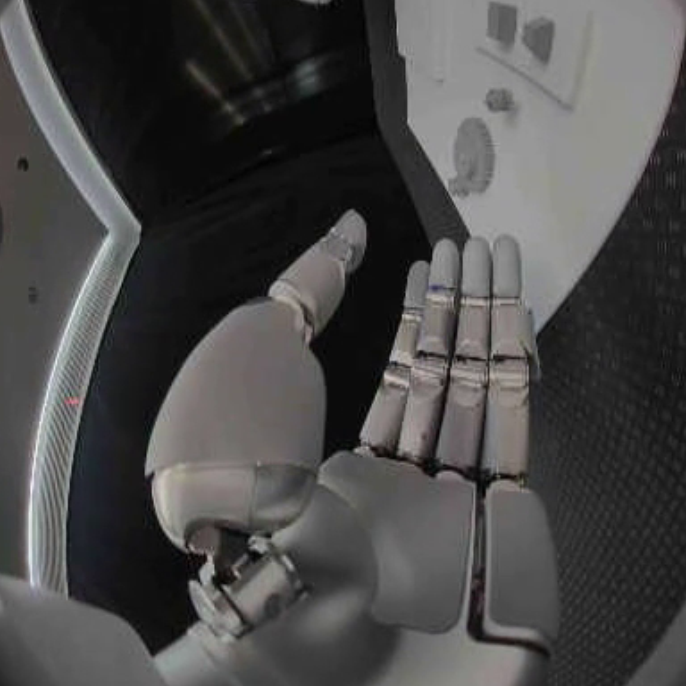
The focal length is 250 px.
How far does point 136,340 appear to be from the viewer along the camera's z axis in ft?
5.044

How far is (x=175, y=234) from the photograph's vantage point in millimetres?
1777

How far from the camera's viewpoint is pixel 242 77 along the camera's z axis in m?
0.992

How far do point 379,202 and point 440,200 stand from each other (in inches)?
47.68

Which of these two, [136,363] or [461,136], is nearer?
[461,136]

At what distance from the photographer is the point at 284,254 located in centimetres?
145.1

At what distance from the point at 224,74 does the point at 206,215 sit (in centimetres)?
101.2

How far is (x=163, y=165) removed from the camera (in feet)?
4.553

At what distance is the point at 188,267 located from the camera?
5.321 ft

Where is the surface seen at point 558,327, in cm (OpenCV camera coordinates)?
(16.5, -0.5, 14.3)

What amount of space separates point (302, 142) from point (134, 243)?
1.885 m

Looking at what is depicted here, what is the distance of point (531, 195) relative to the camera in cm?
13.0

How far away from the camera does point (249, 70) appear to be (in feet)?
3.153

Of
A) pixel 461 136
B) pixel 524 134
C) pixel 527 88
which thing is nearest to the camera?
pixel 527 88

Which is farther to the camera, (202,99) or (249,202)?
(249,202)

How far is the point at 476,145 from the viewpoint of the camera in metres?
0.169

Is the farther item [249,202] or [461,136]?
[249,202]

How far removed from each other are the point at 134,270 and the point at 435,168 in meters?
2.621

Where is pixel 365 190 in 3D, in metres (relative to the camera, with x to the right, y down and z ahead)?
(0.146, -0.805, 1.472)

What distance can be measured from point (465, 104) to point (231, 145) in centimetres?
185.3

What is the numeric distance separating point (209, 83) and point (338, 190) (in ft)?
3.306

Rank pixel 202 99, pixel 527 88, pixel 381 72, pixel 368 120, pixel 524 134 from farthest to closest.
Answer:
pixel 368 120 > pixel 202 99 > pixel 381 72 > pixel 524 134 > pixel 527 88

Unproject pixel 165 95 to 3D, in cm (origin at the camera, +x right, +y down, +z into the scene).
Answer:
(-109.1, -116.4, 91.8)
